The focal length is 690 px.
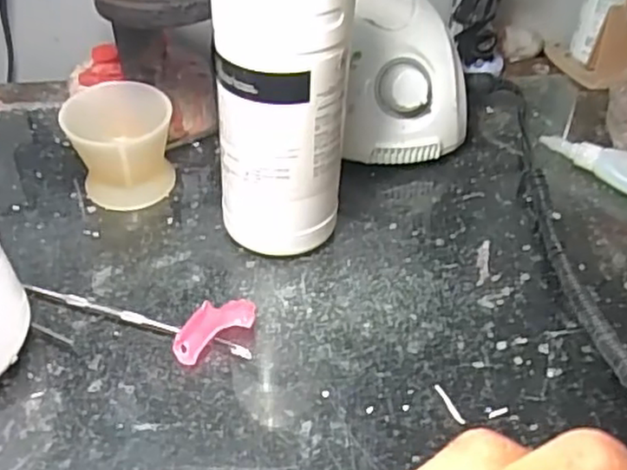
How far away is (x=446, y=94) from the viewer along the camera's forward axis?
0.45 m

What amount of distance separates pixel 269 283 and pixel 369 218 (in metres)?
0.08

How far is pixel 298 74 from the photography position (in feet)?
1.06

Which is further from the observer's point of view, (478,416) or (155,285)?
(155,285)

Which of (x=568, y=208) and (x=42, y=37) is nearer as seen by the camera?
(x=568, y=208)

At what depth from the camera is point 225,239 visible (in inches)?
16.23

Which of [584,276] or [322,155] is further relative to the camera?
[584,276]

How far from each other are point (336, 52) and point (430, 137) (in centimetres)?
14.4

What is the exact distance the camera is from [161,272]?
0.39 m

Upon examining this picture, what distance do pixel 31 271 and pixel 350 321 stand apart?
0.18m

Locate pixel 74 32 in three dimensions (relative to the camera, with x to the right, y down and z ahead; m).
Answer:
(-0.187, -0.158, 0.546)

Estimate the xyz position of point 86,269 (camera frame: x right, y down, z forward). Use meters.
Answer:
(-0.126, 0.019, 0.387)

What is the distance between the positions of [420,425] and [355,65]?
0.24 m

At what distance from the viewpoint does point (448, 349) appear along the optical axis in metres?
0.36

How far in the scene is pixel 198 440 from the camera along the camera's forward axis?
0.31 m

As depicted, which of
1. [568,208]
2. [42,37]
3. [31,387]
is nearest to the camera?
[31,387]

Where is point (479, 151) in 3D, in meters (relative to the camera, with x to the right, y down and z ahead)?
(0.118, -0.060, 0.491)

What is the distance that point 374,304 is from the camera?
37.8 cm

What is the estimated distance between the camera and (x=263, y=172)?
0.36 m

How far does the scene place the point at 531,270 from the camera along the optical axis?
1.323 ft

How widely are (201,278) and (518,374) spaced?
177mm

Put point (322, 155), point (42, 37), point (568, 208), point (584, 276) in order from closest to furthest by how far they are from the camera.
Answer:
1. point (322, 155)
2. point (584, 276)
3. point (568, 208)
4. point (42, 37)

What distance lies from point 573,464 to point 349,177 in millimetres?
362
